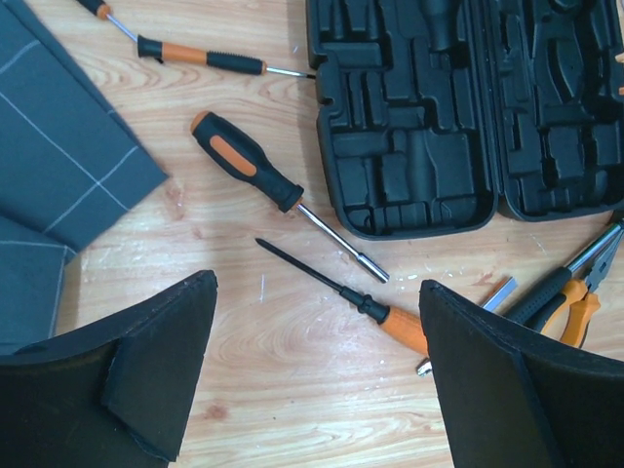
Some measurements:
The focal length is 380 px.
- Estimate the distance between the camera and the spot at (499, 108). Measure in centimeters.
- 32.3 cm
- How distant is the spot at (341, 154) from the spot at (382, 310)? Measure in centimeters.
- 13.2 cm
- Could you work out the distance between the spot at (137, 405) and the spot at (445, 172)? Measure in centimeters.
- 30.3 cm
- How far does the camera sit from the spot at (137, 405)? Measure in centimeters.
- 8.7 cm
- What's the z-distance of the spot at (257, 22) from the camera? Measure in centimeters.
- 31.1 cm
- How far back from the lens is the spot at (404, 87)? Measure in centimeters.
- 31.2 cm
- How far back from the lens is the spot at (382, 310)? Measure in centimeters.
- 31.4 cm
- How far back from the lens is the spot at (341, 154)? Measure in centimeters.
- 30.9 cm
